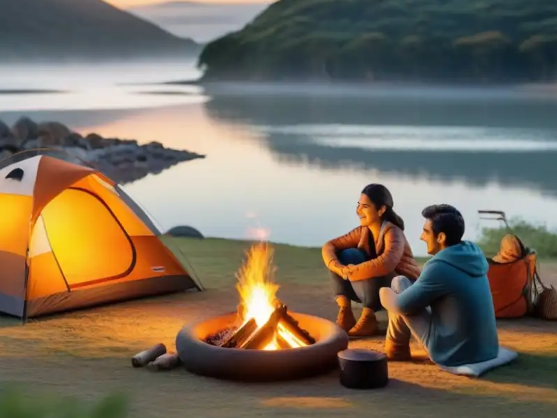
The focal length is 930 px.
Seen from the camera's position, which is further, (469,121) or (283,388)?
(469,121)

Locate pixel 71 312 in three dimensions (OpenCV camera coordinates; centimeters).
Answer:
(-156, 78, 707)

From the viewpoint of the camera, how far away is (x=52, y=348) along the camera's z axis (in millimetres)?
6034

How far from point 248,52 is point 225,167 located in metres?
19.5

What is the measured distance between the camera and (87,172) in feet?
24.0

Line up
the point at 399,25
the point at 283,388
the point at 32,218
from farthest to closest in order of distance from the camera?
the point at 399,25, the point at 32,218, the point at 283,388

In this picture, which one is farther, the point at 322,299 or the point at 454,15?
the point at 454,15

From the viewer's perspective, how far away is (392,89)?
186 ft

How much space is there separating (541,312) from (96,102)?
195ft

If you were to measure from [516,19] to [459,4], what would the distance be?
323cm

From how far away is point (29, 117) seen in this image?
30.1m

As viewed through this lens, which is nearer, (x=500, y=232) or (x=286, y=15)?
(x=500, y=232)

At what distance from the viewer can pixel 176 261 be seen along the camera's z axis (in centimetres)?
778

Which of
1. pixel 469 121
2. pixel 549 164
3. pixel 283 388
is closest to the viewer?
pixel 283 388

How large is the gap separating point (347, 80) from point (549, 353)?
155 ft

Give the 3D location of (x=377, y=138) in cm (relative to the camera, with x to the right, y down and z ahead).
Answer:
(499, -356, 4714)

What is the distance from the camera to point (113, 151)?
30344mm

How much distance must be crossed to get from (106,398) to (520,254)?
18.9ft

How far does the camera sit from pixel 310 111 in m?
65.3

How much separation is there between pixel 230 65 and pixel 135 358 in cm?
4867

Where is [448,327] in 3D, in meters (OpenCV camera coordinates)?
(0.95, 0.66, 5.24)

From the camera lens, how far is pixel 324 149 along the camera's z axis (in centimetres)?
4216

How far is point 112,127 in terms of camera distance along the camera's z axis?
38.9m
